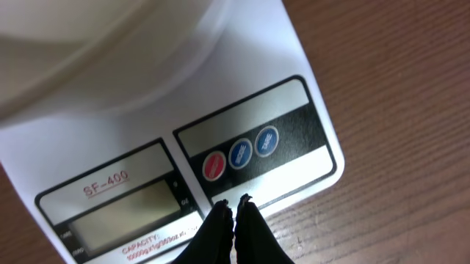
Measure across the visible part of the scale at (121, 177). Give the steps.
Physical size ≈ 15.1 cm
Edge pixels: (34, 218), (314, 78)
Apparent size = √((314 - 34)² + (218 - 78)²) = 313 px
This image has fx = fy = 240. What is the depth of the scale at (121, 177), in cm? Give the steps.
Distance = focal length · physical size / apparent size = 240 · 15.1 / 313 = 11.6 cm
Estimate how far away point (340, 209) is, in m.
0.14
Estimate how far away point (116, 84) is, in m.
0.10
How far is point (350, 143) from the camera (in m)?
0.14
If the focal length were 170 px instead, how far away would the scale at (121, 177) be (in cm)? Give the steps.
Distance = focal length · physical size / apparent size = 170 · 15.1 / 313 = 8.2 cm
